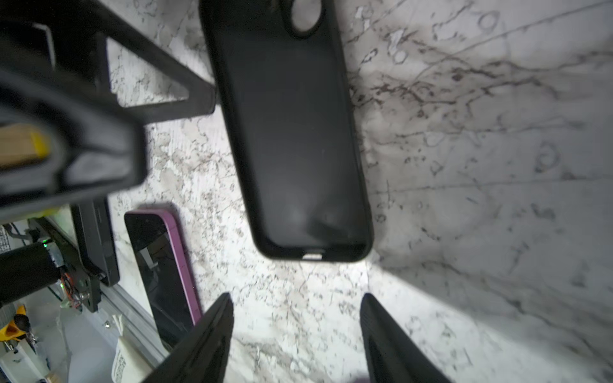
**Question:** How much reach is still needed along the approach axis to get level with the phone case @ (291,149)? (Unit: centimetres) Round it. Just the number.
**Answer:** 6

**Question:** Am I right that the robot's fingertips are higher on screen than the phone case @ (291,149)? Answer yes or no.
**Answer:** No

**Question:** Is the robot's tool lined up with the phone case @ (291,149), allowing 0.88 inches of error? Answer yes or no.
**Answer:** No

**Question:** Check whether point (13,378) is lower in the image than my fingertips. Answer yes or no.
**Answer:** Yes

